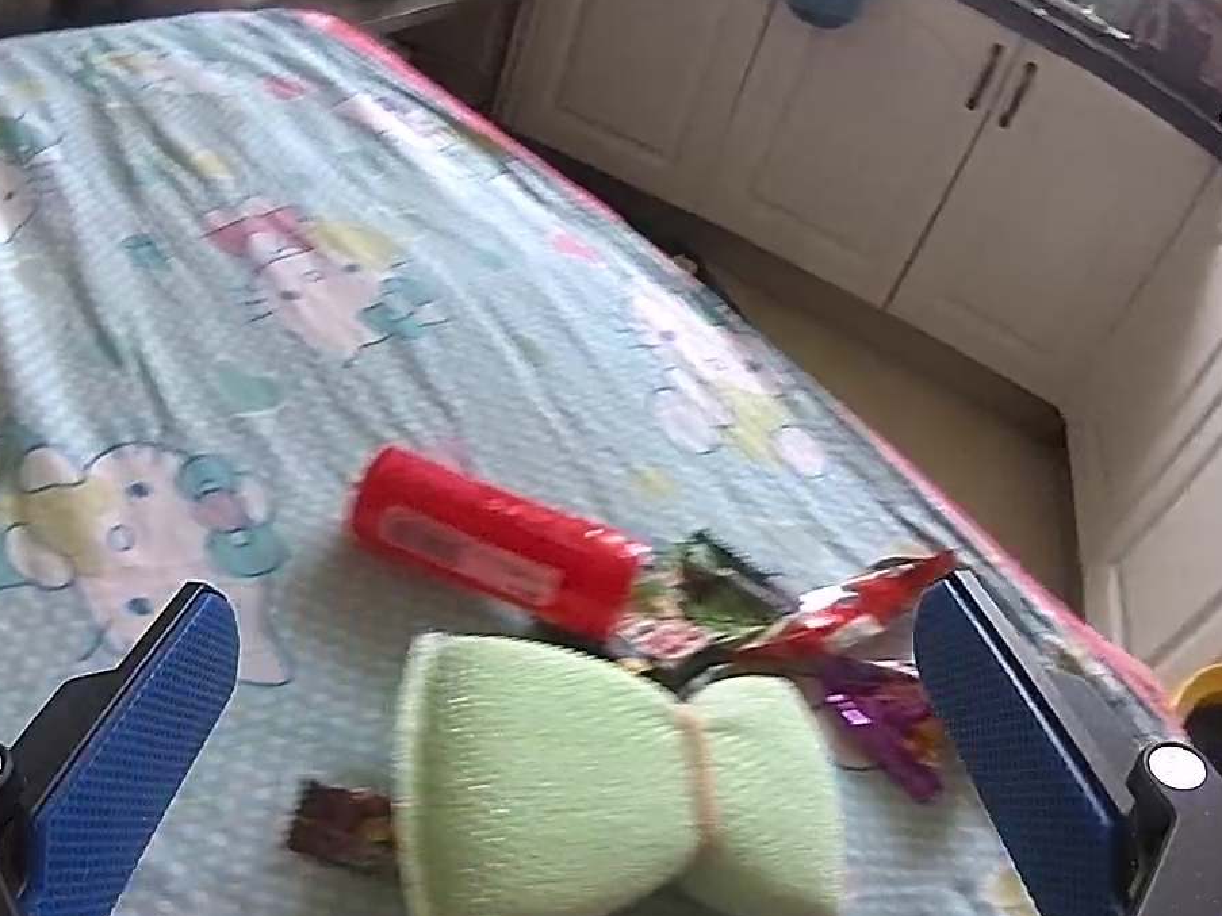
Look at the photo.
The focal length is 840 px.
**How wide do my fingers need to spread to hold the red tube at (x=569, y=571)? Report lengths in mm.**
32

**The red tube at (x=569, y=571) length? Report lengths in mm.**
90

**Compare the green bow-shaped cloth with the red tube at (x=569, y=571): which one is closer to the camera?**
green bow-shaped cloth

